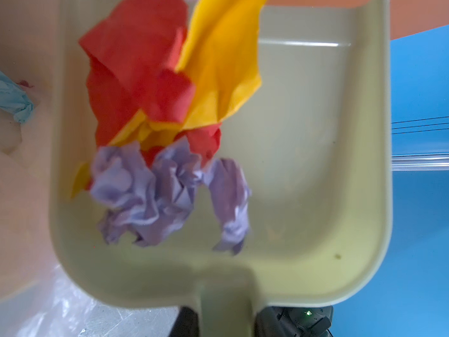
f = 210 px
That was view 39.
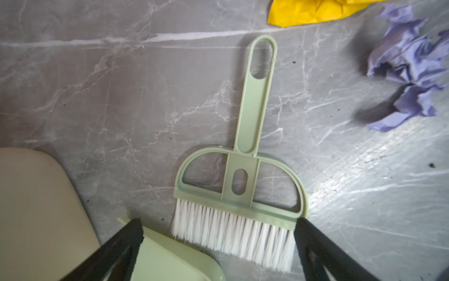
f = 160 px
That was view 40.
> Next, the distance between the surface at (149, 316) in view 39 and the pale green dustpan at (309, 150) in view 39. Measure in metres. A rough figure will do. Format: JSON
{"result_m": 0.51}
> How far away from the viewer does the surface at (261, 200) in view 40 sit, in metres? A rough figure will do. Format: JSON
{"result_m": 0.13}
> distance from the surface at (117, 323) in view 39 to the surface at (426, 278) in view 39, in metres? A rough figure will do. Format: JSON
{"result_m": 0.94}
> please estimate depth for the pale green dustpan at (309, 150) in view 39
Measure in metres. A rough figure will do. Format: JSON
{"result_m": 0.09}
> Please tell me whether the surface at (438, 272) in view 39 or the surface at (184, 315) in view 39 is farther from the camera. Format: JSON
{"result": "surface at (438, 272) in view 39"}
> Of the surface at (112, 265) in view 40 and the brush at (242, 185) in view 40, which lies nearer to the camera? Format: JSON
{"result": "surface at (112, 265) in view 40"}
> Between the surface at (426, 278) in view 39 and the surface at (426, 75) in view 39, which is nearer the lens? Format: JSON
{"result": "surface at (426, 75) in view 39"}
